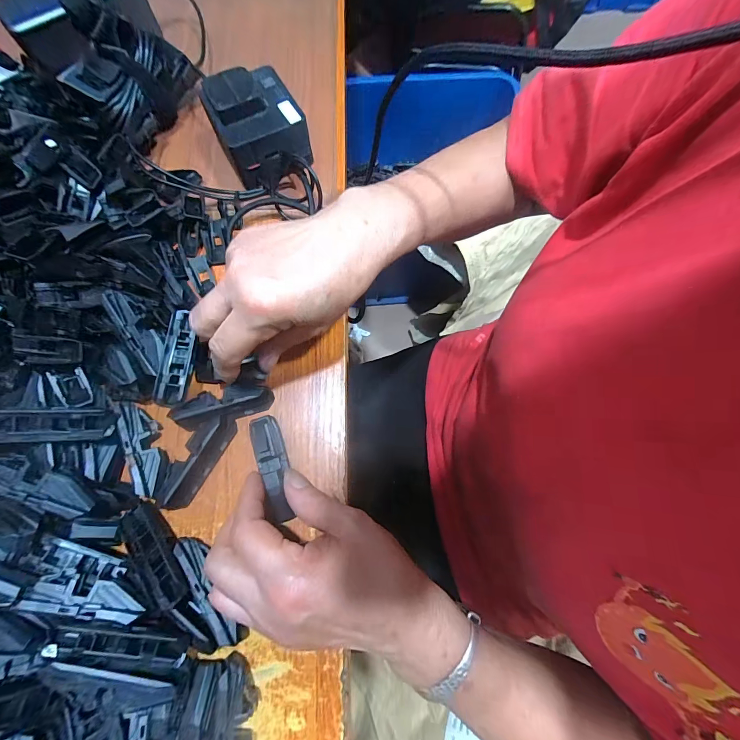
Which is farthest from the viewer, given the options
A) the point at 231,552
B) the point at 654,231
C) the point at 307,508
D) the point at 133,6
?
the point at 133,6

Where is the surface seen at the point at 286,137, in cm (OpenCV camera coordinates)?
(-7.2, -20.0, 29.6)

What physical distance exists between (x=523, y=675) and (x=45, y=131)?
51.0 centimetres

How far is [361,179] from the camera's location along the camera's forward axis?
98.7 cm

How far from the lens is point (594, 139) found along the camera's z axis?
0.215m

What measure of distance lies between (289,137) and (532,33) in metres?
0.805

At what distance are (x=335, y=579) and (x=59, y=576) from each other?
0.575 feet

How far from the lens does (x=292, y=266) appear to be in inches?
7.84

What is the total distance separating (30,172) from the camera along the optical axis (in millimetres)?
255

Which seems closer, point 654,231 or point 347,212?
point 654,231

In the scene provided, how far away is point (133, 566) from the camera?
22.4 centimetres

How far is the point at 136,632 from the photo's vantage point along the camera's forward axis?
198mm

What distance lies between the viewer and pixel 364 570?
18.9 cm

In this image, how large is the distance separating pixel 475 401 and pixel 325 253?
20.2 centimetres

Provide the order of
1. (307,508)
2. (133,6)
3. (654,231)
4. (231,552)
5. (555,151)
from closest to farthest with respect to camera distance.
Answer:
(654,231) → (231,552) → (307,508) → (555,151) → (133,6)

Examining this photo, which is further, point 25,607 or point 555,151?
point 555,151

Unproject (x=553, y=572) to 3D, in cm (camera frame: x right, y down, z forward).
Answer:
(11.9, 13.1, 22.2)

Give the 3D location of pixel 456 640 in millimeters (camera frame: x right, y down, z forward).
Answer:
(48, 151, 192)

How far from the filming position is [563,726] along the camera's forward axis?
195mm

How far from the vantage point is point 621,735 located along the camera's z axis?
0.206 metres

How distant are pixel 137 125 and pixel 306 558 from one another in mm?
389

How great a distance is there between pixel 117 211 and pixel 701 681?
0.466 m

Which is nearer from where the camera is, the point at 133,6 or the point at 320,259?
the point at 320,259
